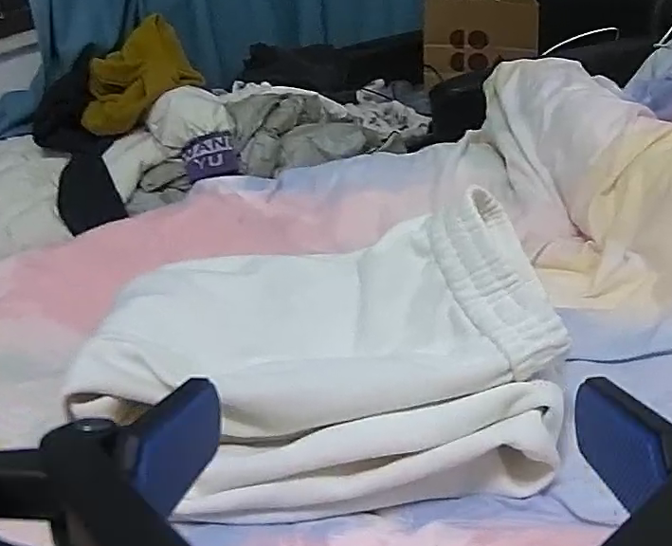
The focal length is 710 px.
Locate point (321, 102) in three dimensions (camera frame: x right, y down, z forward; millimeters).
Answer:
(-31, -337, 1374)

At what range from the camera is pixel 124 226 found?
2.424ft

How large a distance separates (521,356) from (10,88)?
1.655 meters

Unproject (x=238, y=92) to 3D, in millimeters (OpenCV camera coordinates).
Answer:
(-197, -354, 1356)

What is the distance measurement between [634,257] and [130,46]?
1219 mm

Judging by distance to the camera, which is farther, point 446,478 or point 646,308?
point 646,308

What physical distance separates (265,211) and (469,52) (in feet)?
3.801

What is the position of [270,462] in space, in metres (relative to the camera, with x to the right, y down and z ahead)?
(-0.036, 0.101, 0.369)

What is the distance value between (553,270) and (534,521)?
285 mm

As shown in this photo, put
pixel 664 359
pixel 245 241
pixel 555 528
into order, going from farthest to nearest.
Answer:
pixel 245 241 → pixel 664 359 → pixel 555 528

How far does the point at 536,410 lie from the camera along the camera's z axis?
372 millimetres

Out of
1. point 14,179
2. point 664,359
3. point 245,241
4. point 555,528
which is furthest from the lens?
point 14,179

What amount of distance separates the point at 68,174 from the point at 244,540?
107.0cm

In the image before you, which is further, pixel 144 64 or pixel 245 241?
pixel 144 64

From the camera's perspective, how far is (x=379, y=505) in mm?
384

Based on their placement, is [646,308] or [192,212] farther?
[192,212]

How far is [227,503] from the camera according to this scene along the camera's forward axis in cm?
37.5

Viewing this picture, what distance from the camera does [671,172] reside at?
1.855 feet

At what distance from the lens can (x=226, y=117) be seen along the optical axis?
4.205 feet

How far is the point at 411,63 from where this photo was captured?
1.849m

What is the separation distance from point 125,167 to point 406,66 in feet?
2.934

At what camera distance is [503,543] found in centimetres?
35.6

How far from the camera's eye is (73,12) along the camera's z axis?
1.506 m
